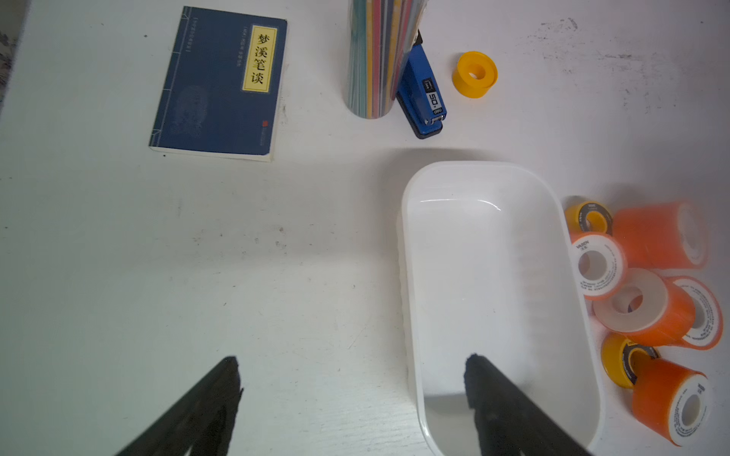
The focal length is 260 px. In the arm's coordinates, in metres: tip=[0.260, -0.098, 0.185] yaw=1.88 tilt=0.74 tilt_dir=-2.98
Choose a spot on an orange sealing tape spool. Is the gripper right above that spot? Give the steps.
Orange sealing tape spool: pixel (650, 311)
Where the gripper would land: (338, 324)
Error right in the picture ≈ 0.298 m
Error up in the picture ≈ 0.011 m
Picture right, in the arm's axes = (cos(yaw), sin(yaw)) = (cos(1.88), sin(1.88)) = (-0.304, 0.953)
Picture up, in the arm's axes = (-sin(yaw), cos(yaw)) = (-0.953, -0.304)
Move = error right × picture right + error up × picture up = 0.298 × (-0.304, 0.953) + 0.011 × (-0.953, -0.304) = (-0.101, 0.281) m
Target = tip + move = (0.260, -0.098) + (-0.101, 0.281) = (0.159, 0.183) m
Distance to move = √((-0.101)² + 0.281²) = 0.299 m
Lined up (within 0.02 m)? 0.299 ≥ 0.02, so no
